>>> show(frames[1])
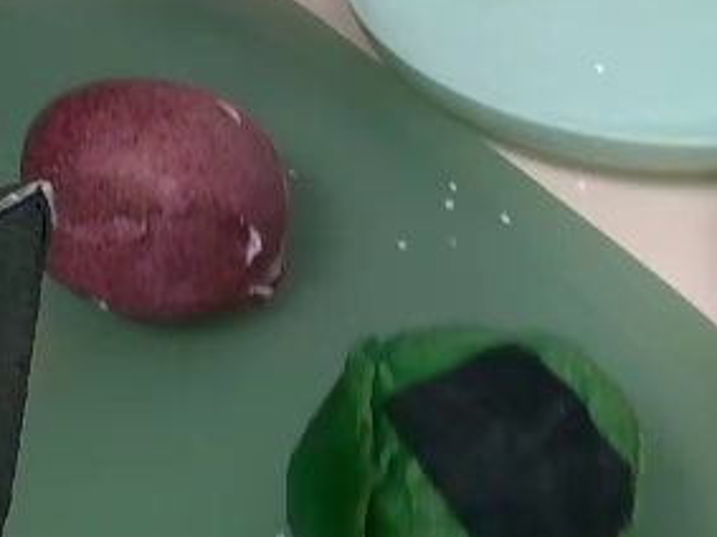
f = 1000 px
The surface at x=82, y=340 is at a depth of 238 millimetres.
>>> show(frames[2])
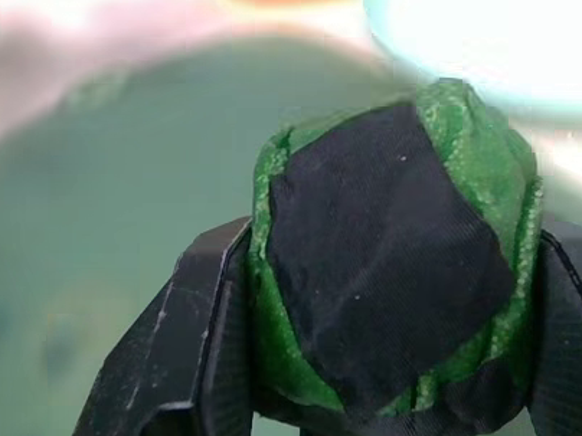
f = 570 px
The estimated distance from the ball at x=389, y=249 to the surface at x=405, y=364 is 14 millimetres.
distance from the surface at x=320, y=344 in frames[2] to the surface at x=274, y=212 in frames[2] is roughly 19 millimetres
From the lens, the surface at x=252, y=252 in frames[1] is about 226 millimetres away.
